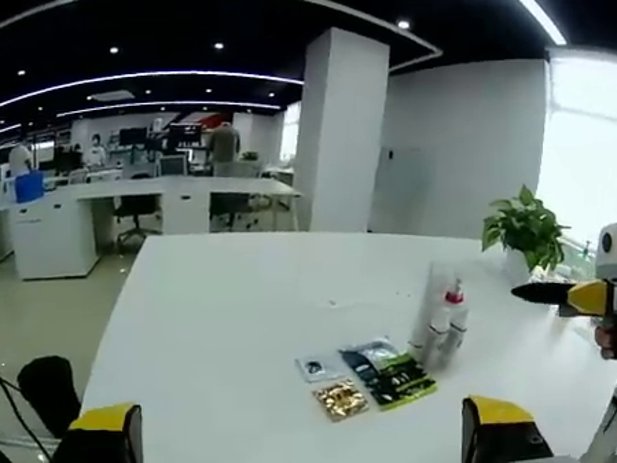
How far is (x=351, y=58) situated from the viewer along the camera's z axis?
256.1cm

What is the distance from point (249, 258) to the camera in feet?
2.801

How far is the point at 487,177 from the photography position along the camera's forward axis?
7.832 feet

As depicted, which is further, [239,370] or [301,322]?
[301,322]

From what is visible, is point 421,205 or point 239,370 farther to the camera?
point 421,205

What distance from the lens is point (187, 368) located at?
0.375m

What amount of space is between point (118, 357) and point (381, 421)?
0.415 m

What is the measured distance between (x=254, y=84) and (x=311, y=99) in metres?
3.090

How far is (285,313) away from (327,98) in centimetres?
253.9

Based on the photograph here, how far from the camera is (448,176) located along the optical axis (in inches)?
111.21

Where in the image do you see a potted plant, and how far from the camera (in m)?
(522,226), 0.852 m

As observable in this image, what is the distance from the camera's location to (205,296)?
60.4cm

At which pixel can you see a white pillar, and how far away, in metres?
(340,132), 2.767 metres

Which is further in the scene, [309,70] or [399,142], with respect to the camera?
[399,142]

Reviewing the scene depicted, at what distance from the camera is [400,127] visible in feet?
11.400

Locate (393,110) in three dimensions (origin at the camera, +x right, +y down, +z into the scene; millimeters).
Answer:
(1140, -1656, 3566)

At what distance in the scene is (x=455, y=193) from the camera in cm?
274.4

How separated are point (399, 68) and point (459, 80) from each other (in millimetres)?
995

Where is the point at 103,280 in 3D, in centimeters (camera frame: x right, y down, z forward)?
(-172.6, 35.7, 198.2)

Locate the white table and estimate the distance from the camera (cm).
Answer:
(243, 338), 47.2 cm
